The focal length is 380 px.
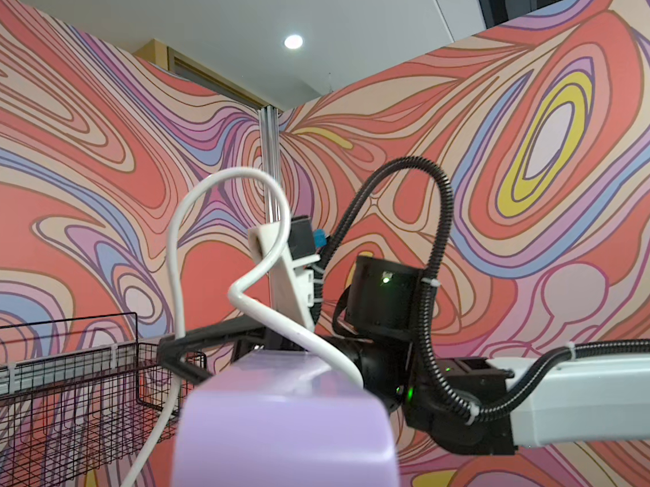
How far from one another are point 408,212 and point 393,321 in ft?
1.658

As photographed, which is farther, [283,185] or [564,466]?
[283,185]

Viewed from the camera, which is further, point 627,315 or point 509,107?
point 509,107

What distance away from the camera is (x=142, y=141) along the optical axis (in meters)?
0.680

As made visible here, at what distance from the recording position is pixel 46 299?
502mm

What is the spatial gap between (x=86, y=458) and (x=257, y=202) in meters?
0.609

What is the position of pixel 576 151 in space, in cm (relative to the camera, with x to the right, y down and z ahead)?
(40.6, -14.1, 69.0)

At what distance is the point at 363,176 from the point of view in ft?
2.852

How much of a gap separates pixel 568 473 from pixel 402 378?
1.714 feet

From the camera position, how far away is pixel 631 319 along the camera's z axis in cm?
64.7

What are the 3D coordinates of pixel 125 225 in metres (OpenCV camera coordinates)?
(-0.348, -0.030, 0.627)

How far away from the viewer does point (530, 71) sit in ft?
2.384

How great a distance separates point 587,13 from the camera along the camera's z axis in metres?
0.694

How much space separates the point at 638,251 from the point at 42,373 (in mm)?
867

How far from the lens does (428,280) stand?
0.341 metres

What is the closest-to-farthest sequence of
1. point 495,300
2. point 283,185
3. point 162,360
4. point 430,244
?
1. point 162,360
2. point 495,300
3. point 430,244
4. point 283,185

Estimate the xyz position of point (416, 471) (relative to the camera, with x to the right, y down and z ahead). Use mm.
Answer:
(175, 425, 784)

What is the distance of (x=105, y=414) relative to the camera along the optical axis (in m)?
0.547

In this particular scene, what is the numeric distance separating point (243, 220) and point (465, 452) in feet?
2.236

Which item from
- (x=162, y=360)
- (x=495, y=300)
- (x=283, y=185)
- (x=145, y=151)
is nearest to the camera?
(x=162, y=360)

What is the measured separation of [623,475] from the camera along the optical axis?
641 mm

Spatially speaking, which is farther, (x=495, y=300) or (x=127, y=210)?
(x=495, y=300)

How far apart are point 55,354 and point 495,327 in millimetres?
708
